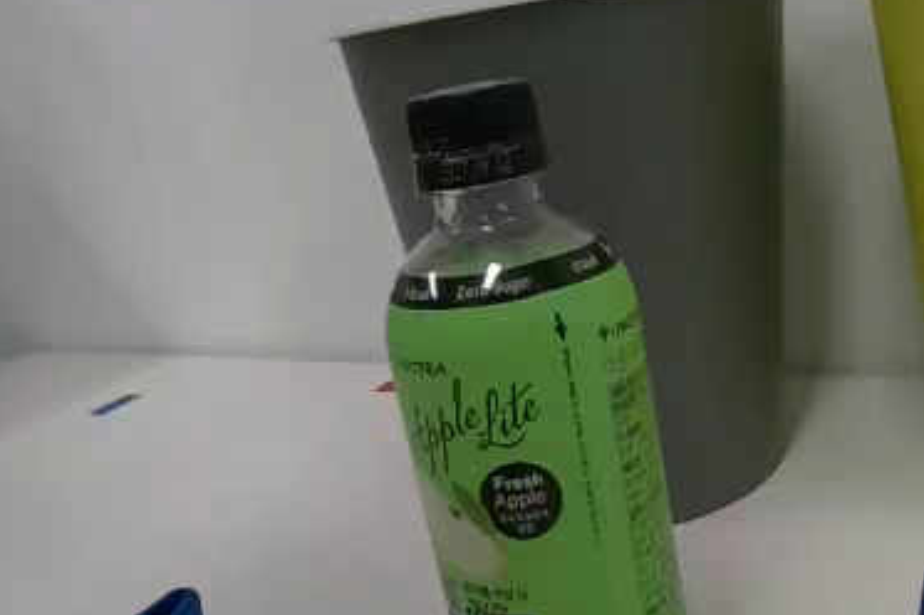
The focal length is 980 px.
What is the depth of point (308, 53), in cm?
64.1
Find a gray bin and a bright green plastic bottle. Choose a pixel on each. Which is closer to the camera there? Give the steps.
Gray bin: at (672, 127), depth: about 37.1 cm
Bright green plastic bottle: at (518, 363), depth: about 21.3 cm
Comparison: 21.3 < 37.1
Closer to the camera: bright green plastic bottle
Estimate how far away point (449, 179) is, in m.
0.216
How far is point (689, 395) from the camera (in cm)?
41.4
